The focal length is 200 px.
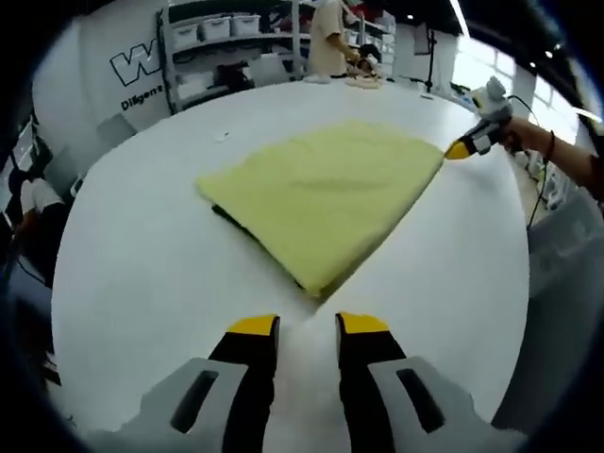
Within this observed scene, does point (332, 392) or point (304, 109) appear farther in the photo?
point (304, 109)

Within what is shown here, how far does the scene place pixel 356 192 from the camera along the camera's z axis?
22.6 centimetres

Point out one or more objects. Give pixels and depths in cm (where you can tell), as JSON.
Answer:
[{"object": "white table", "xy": [141, 275], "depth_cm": 15.0}, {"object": "person", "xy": [330, 37]}, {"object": "yellow garment", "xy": [326, 193], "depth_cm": 22.2}, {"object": "shelves", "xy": [223, 41]}]

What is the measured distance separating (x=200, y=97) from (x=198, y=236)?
198.0 cm

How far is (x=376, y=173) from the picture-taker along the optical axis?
255mm

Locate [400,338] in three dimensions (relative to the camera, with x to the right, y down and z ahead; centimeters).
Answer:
(6.9, 8.3, 11.9)

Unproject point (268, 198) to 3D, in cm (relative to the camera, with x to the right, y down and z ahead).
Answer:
(-4.1, -3.0, 21.4)

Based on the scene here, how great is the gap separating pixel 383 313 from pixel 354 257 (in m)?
0.06

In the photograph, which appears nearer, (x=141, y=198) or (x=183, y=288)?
(x=183, y=288)

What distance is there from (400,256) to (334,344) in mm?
99

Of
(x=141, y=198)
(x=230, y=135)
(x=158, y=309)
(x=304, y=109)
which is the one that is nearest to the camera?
(x=158, y=309)

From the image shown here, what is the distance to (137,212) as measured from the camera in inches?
8.42

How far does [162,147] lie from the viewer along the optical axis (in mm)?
374

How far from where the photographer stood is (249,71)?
155.8 cm

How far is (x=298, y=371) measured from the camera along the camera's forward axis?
108 mm

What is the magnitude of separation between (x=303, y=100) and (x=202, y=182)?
0.50m

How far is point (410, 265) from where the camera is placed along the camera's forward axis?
6.34 inches

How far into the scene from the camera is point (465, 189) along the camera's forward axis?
245 millimetres
